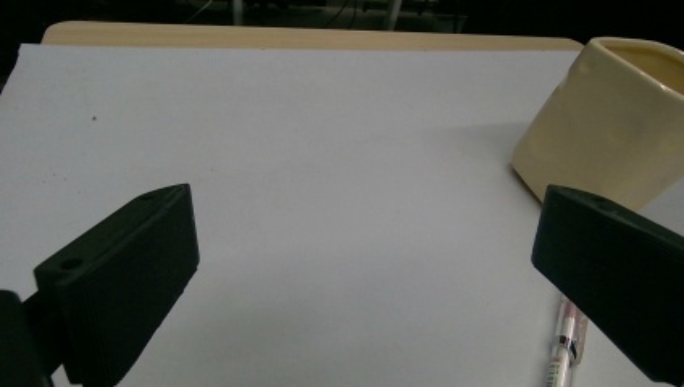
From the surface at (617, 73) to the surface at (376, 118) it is 17 centimetres.
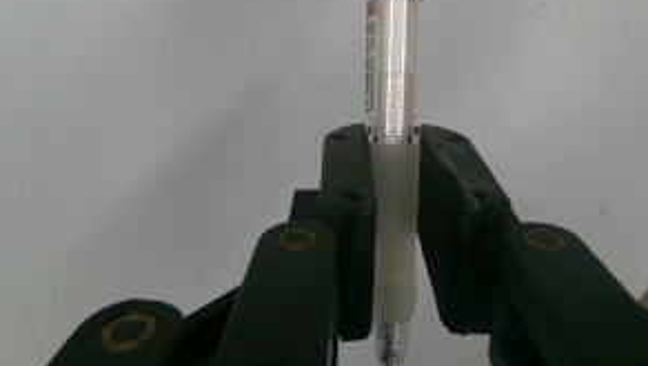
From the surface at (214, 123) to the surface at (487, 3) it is 11 centimetres.
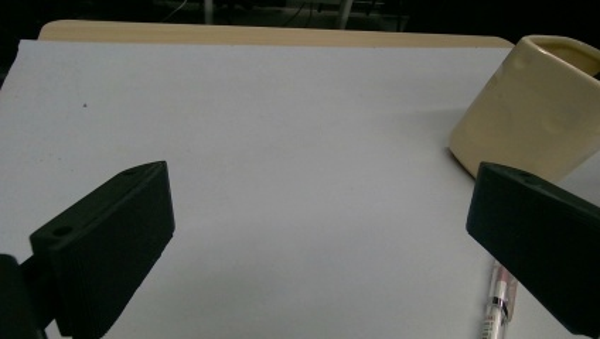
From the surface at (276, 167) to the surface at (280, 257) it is 8 centimetres.
